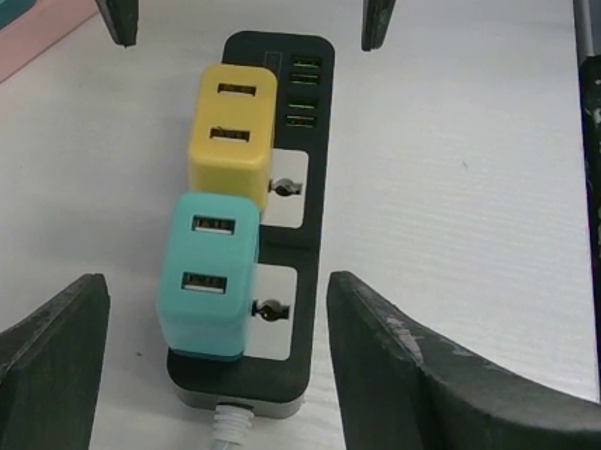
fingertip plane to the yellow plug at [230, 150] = 5.3 centimeters.
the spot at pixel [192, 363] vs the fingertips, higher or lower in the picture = Lower.
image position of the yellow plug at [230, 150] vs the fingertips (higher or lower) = Higher.
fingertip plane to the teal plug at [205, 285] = 1.2 centimeters.
